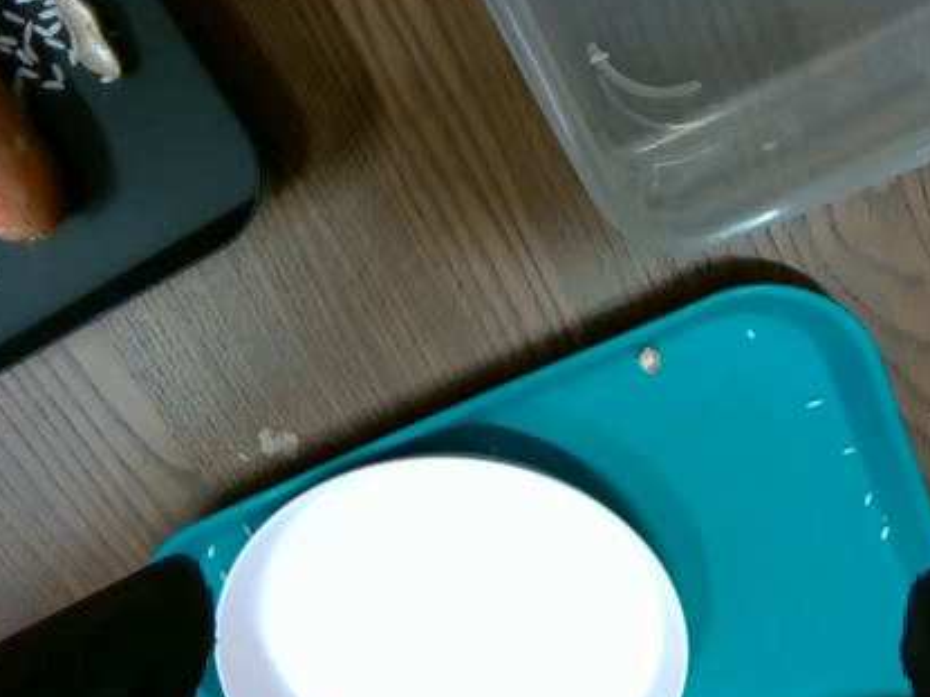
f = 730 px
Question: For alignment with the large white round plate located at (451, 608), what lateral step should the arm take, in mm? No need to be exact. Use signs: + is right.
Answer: -45

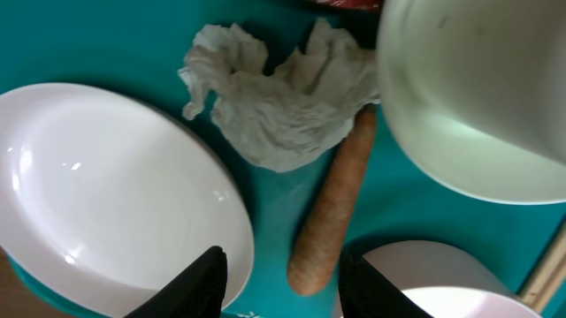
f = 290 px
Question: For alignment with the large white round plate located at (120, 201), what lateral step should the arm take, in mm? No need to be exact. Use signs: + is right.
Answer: -111

